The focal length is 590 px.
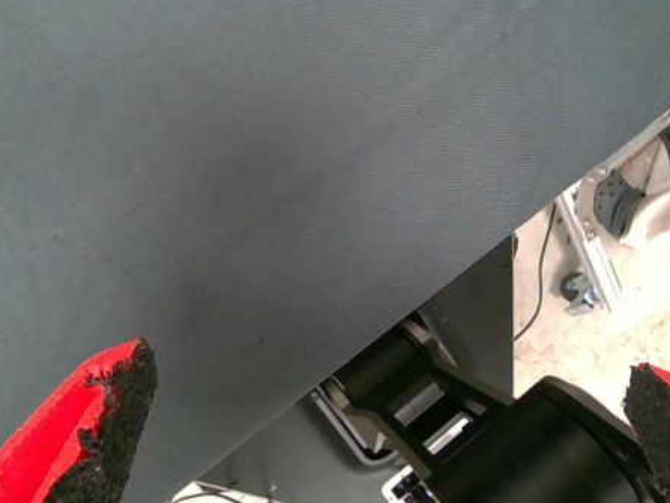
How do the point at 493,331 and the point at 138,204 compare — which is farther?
the point at 493,331

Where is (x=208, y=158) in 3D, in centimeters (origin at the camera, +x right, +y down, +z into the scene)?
(-3.7, -2.8, 17.2)

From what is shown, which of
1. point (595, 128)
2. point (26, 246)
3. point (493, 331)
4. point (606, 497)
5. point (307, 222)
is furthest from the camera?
point (493, 331)

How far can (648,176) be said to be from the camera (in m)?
1.27

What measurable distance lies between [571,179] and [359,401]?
0.60 metres

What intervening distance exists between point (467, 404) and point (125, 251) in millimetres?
562

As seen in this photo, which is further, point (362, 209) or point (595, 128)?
point (595, 128)

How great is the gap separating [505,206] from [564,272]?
108.7 cm

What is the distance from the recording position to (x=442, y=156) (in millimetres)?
198

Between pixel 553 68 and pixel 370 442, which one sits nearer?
pixel 553 68

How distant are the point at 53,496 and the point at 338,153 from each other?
136 mm

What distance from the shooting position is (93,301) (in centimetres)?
17.0

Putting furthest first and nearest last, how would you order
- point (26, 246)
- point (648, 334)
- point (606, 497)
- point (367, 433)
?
point (648, 334), point (367, 433), point (606, 497), point (26, 246)

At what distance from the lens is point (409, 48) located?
0.18 meters

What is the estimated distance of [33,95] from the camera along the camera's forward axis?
15.2 centimetres

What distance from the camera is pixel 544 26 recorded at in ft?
0.66

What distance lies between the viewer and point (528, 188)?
0.21 m

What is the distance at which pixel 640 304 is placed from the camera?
4.283ft

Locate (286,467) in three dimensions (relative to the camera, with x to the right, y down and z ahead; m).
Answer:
(-0.071, 0.313, 0.856)

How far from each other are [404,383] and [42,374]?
63.1cm

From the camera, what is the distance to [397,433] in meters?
0.66

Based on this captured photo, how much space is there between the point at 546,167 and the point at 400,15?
78mm

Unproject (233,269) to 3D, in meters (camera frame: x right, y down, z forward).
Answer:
(-0.031, 0.005, 0.182)
